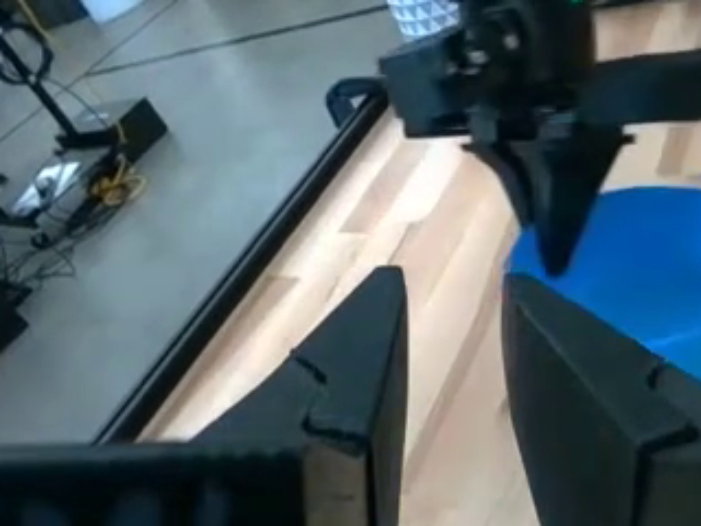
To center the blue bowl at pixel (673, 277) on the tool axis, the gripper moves 12.8 centimeters to the right and 11.1 centimeters down.
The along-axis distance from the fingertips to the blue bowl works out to 21.8 centimeters.
